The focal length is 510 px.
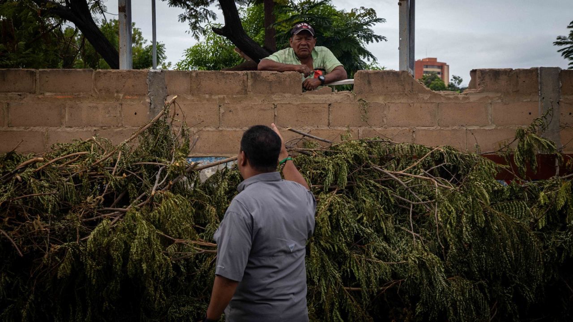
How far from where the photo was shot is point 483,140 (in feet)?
17.0

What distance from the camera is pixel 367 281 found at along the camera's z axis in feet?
11.7

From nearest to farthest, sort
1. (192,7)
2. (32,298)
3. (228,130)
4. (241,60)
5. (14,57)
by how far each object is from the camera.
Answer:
(32,298)
(228,130)
(14,57)
(192,7)
(241,60)

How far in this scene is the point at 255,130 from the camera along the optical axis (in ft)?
7.50

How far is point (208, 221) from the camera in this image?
12.1 ft

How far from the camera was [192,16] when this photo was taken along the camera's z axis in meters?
12.5

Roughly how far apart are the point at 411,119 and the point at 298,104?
1161 mm

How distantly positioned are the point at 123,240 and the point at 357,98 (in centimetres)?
291

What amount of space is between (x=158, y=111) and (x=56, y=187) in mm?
1593

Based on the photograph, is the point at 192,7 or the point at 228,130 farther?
the point at 192,7

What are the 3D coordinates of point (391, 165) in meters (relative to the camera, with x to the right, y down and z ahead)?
(0.92, 0.04, 4.43)

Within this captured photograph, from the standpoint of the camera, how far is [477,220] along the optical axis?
3.45 metres

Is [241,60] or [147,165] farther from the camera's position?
[241,60]

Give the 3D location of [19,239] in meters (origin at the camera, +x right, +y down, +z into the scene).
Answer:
(-1.76, 0.52, 3.33)

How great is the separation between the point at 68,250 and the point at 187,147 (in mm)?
1193

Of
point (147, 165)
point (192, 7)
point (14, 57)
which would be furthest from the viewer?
point (192, 7)

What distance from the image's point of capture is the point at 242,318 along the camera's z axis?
2.18 metres

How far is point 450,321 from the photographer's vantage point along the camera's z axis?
3.47m

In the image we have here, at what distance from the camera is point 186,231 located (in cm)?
323

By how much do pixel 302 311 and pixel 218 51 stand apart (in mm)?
19518

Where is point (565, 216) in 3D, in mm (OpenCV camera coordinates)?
(2181, 434, 3953)

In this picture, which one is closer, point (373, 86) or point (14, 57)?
point (373, 86)

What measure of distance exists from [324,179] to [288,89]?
1.36 meters
